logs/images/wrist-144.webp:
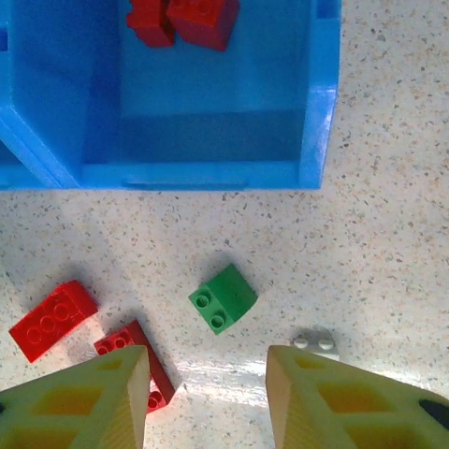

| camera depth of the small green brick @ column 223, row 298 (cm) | 23.8 |
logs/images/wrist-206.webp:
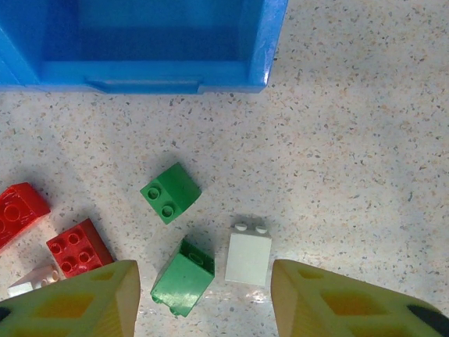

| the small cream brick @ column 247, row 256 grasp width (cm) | 3.1 |
